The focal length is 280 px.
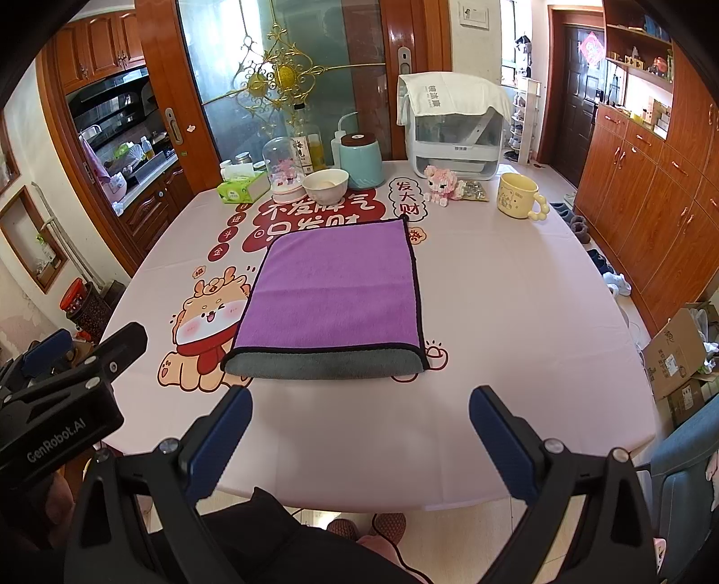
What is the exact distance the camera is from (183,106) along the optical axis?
0.594 meters

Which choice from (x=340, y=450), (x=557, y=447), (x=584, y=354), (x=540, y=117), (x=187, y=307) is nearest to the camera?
(x=557, y=447)

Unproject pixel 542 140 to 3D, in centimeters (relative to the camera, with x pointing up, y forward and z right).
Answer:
(196.1, 221.1, 211.6)

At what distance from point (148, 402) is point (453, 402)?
48.9cm

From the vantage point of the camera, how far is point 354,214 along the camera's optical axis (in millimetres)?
598

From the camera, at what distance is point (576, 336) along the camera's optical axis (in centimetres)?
35.0

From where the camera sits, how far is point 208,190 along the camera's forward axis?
2.780ft

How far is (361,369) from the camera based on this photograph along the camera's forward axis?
1.167 ft

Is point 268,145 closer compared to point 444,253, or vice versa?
point 444,253

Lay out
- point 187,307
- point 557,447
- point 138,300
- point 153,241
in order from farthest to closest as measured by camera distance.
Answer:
point 153,241, point 138,300, point 187,307, point 557,447

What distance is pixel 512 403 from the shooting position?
1.016ft

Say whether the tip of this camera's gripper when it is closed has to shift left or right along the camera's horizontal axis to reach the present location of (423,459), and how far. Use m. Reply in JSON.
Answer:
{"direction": "right", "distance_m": 0.074}

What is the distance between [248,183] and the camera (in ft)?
2.176

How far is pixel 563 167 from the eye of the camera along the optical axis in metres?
2.217

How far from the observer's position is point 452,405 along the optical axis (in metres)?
0.322

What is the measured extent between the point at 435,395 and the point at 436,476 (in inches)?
4.18

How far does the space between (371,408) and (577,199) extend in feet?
7.988

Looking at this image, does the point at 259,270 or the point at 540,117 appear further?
the point at 540,117

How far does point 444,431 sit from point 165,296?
612 millimetres

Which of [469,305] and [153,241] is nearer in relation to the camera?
[469,305]

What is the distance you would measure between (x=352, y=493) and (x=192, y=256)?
2.063ft

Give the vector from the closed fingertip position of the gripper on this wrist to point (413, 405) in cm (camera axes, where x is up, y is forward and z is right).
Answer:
(-8.6, 20.0, 6.6)

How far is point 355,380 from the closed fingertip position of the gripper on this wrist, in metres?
0.238

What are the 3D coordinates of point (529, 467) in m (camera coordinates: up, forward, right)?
(-0.048, 0.062, 0.052)

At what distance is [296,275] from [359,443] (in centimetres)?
31.0

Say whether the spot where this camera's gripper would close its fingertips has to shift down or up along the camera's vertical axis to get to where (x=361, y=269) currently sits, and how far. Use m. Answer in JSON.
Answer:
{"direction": "up", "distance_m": 0.106}

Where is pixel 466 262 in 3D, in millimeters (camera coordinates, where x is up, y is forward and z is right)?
(85, 472, 195)
